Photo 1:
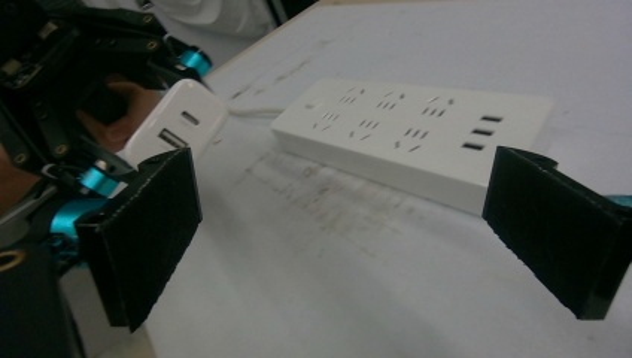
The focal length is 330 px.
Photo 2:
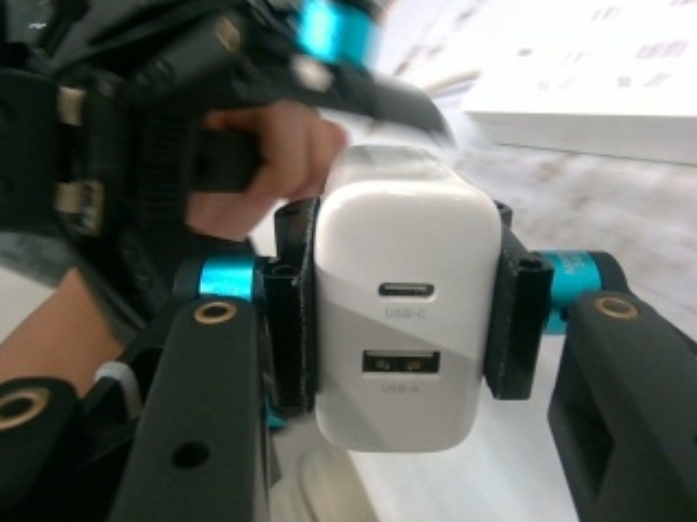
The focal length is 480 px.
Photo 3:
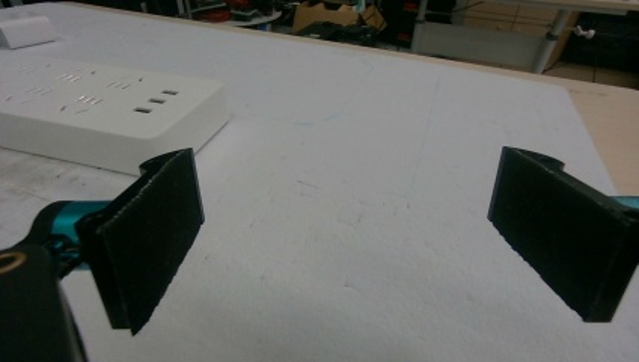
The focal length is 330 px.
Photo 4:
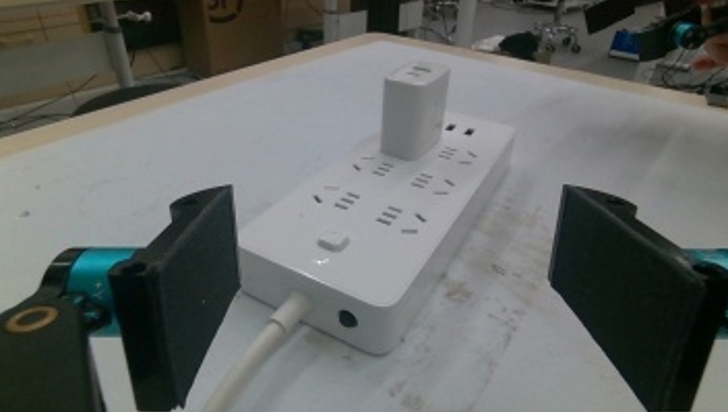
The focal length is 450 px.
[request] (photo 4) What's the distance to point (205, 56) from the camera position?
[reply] 98.6 inches
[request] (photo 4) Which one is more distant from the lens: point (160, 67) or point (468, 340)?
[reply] point (160, 67)
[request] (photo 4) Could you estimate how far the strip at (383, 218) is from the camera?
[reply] 9.0 inches
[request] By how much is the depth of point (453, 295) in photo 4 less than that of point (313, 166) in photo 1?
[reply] 2.6 inches
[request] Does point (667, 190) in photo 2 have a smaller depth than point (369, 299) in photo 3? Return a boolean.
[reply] false
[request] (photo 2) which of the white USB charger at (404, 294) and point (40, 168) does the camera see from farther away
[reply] point (40, 168)
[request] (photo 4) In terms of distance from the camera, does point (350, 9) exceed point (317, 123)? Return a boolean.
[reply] true
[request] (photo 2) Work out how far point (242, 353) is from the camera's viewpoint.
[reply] 2.5 inches
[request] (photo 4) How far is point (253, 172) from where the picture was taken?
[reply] 12.7 inches
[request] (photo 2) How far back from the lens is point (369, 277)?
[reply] 3.4 inches
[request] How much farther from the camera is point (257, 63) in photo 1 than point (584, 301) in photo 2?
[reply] 18.4 inches
